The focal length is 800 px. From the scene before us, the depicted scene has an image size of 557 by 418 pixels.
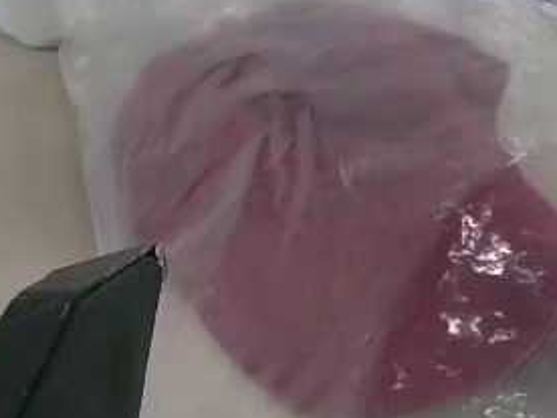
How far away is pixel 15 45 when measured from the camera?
0.425m

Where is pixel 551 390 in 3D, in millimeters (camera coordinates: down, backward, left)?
(55, -232, -82)

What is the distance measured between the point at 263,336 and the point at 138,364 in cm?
14.6

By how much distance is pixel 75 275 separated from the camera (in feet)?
0.291

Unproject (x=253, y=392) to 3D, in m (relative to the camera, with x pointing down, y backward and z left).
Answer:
(0.052, -0.227, 0.007)

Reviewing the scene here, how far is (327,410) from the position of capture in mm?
222

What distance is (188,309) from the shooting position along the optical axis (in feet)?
0.814

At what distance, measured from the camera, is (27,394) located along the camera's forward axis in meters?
0.067

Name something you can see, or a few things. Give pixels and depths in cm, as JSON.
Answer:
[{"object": "cap", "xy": [325, 235], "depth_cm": 24.6}]

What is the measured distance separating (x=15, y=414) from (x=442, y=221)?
0.190 m

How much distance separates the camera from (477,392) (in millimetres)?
228

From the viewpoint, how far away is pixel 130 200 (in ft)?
0.935

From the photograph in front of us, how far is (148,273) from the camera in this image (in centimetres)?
9.9
